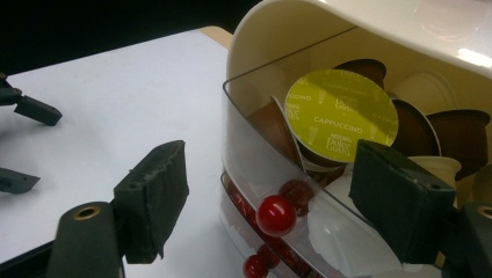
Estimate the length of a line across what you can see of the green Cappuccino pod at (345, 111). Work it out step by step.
Actual span ≈ 5.7 cm
Edges: (292, 133), (388, 95)
Span in pixels = √((388 − 292)² + (133 − 95)²) = 103 px
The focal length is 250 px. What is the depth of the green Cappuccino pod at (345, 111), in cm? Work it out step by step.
Depth = focal length × actual span ÷ span in pixels = 250 × 5.7 ÷ 103 = 13.8 cm
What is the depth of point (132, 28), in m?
0.59
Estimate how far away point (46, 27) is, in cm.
47.2
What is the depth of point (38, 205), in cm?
24.1
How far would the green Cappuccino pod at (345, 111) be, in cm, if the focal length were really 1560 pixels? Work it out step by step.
Depth = focal length × actual span ÷ span in pixels = 1560 × 5.7 ÷ 103 = 86.3 cm
